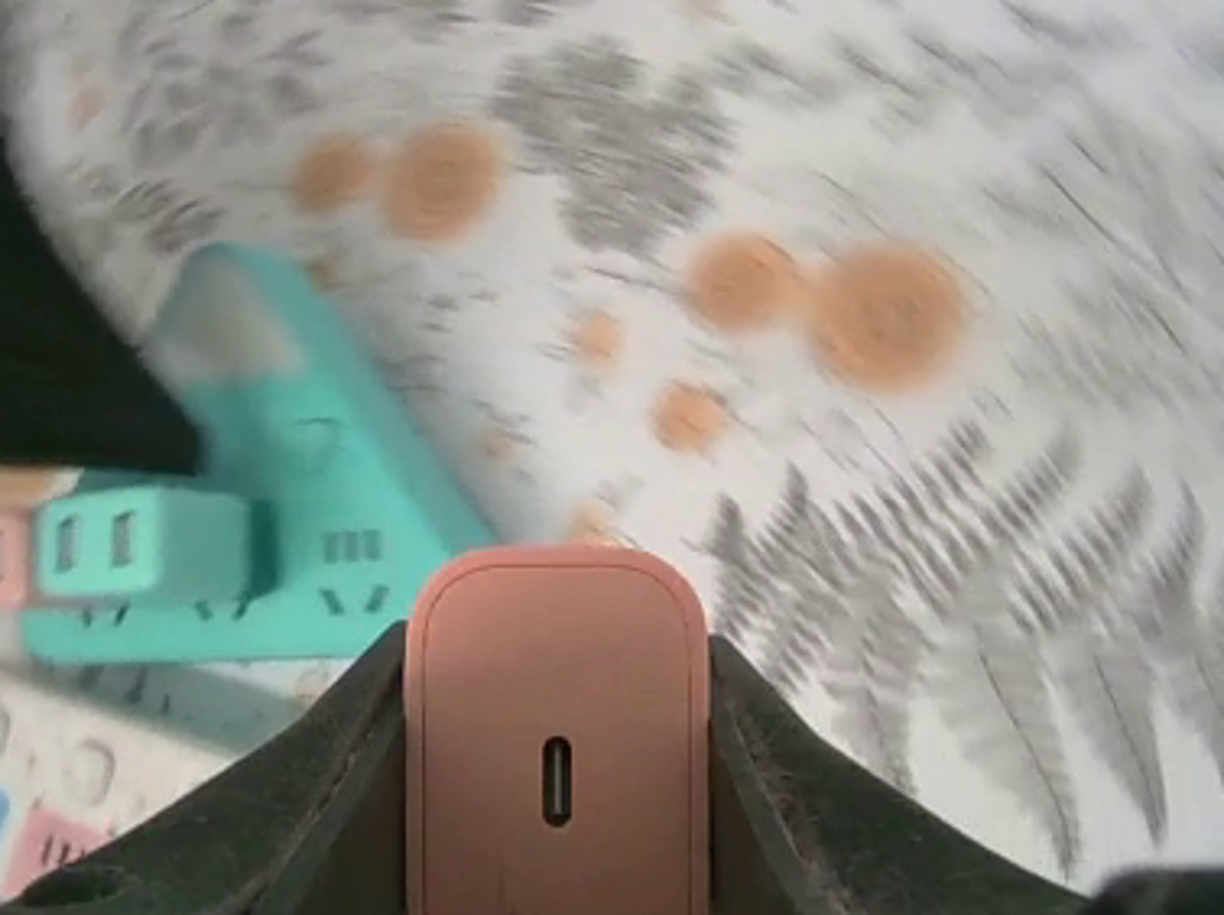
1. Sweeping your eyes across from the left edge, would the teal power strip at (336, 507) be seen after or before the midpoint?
before
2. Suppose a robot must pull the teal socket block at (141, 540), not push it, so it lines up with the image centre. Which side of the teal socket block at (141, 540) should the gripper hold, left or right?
right
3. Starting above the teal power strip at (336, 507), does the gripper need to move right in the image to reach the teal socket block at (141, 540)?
no
